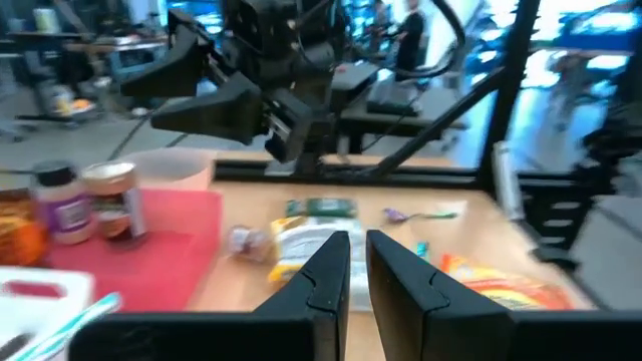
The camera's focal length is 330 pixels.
fingertip distance (the ramen noodle packet at pixel (520,292))	32.6 cm.
the labelled can at pixel (110,175) axial distance ahead of gripper	28.4 cm.
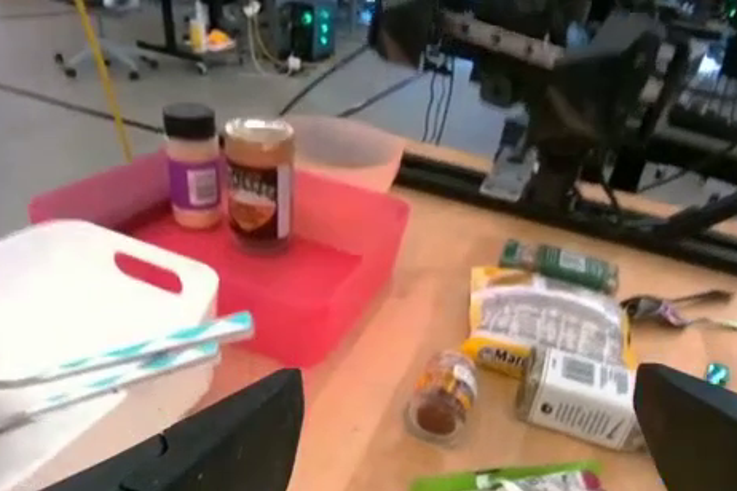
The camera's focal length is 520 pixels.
fingertip distance (the can at pixel (259,137))	38.4 cm.
the pink tray at pixel (305,287) axial distance ahead of gripper	33.4 cm.
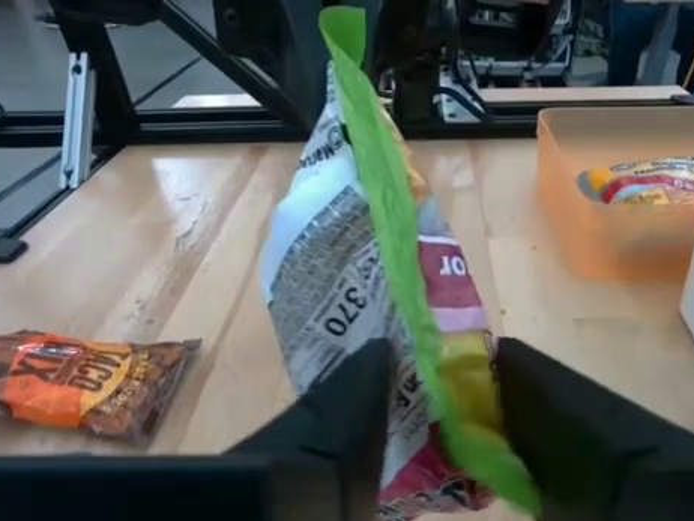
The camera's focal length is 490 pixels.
fingertip distance (the brown packet at pixel (53,380))	26.3 cm.
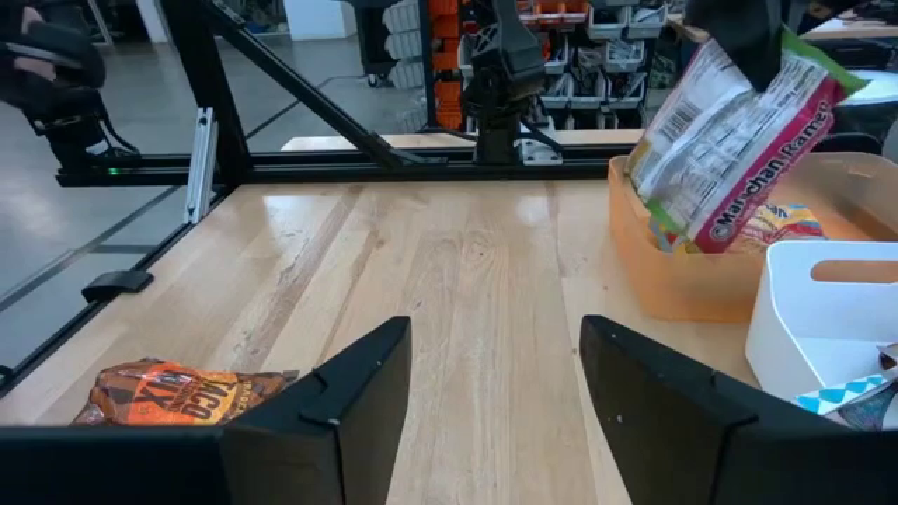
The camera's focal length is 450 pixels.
fingertip distance (the orange bin at pixel (691,286))	28.0 cm.
